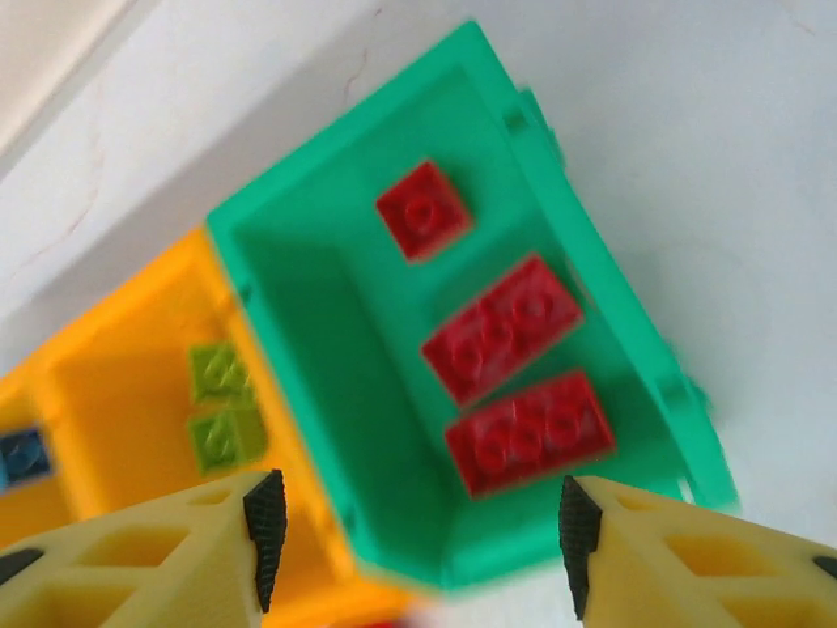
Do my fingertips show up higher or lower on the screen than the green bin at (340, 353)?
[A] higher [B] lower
[B]

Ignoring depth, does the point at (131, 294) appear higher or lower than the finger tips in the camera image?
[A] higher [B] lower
[A]

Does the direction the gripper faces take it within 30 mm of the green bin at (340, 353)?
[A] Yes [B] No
[B]

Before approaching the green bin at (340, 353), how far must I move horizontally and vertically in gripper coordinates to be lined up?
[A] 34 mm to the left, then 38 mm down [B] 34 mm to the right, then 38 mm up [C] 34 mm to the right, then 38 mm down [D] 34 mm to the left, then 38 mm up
[A]

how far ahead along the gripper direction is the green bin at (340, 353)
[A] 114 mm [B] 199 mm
[A]

